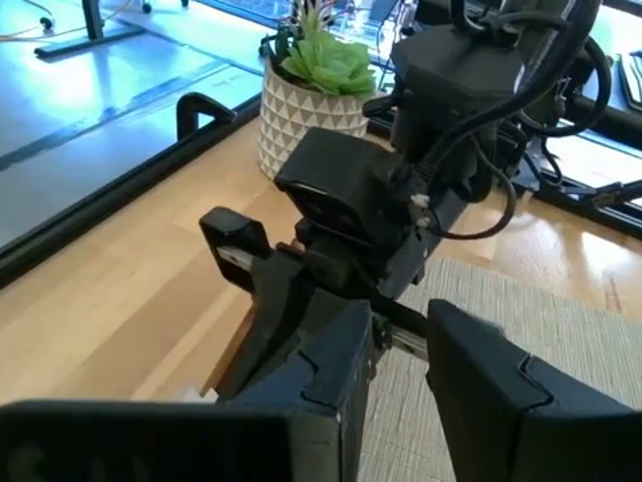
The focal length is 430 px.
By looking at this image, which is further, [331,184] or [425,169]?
[425,169]

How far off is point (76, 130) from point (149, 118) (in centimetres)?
31.6

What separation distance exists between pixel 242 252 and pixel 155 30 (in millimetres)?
3035

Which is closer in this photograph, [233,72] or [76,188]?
[76,188]

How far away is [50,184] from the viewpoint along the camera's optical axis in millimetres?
1702

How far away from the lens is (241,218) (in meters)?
0.266

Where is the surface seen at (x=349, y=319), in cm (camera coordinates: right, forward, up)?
(0.6, 9.4, -1.7)

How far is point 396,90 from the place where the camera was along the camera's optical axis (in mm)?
225

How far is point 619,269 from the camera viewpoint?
53.2cm

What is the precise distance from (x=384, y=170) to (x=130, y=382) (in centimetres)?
25.1

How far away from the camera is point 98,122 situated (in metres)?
2.053

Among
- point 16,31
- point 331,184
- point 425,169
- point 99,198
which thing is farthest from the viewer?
point 16,31

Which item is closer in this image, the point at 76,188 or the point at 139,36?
the point at 76,188

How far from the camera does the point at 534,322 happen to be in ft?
1.435

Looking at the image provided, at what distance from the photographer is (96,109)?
212.0 centimetres

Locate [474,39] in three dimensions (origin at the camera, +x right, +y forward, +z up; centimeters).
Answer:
(8.2, 22.7, 10.8)

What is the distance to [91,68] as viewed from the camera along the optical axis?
94.35 inches

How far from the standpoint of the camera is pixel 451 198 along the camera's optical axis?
0.858ft

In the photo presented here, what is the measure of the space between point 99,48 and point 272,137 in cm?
260.0

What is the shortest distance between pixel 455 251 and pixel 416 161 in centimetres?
28.7

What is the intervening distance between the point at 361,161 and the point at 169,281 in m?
0.264

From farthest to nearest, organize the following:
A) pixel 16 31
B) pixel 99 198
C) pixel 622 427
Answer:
pixel 16 31, pixel 99 198, pixel 622 427

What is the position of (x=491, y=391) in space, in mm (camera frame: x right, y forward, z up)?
(28, 68, -24)
